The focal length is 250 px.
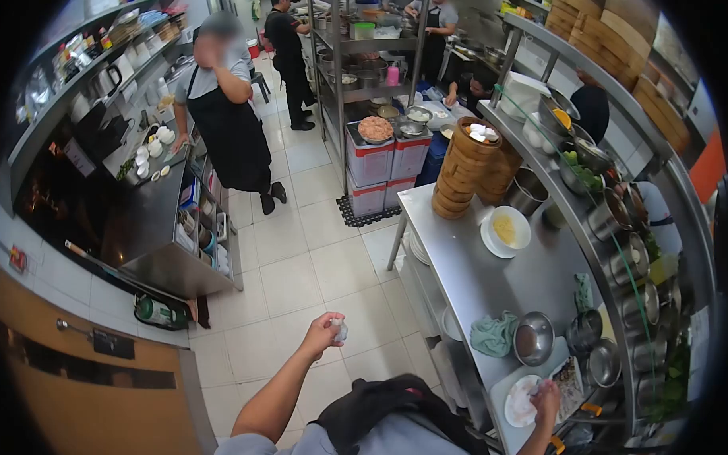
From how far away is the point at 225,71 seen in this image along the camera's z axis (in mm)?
861

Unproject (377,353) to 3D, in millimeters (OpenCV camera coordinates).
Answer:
(86, 765, 1349)

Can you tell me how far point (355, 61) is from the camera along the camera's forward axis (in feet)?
4.70

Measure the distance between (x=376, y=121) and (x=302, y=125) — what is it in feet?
4.42

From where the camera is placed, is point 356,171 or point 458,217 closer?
point 458,217

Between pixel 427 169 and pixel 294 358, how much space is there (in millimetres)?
1441

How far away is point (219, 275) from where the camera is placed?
1378 mm

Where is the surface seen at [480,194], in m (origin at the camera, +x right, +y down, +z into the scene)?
(0.502, -0.143, 0.963)

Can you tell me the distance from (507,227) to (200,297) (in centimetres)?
189.7

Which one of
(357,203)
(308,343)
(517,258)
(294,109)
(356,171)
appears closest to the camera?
(308,343)

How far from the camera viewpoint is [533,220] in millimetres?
905

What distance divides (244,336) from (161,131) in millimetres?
1562

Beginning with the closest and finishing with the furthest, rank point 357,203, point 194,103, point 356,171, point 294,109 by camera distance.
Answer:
point 194,103 → point 356,171 → point 357,203 → point 294,109

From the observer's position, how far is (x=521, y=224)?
808mm

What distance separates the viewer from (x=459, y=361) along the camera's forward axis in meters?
0.89

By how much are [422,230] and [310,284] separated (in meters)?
0.98

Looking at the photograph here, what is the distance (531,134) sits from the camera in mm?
548

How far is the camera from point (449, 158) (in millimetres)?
713

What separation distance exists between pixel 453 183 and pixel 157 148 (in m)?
1.70

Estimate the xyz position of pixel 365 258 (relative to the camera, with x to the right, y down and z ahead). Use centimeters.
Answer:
(1.0, 21.2, 169.4)

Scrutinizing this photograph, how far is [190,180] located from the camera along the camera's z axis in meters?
1.12

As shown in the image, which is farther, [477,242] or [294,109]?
[294,109]
